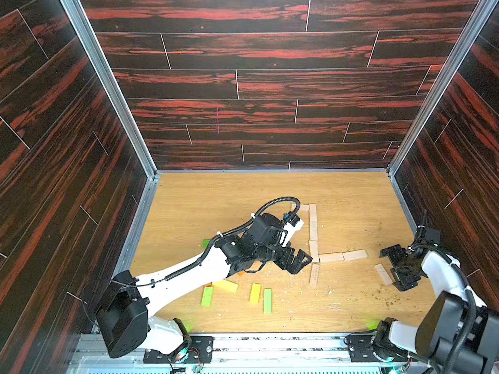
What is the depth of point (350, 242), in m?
0.976
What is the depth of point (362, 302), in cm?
84.5
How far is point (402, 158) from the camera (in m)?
1.161
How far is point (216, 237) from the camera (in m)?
0.594
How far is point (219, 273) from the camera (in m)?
0.524
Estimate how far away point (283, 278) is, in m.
0.889
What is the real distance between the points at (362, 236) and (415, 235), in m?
0.289
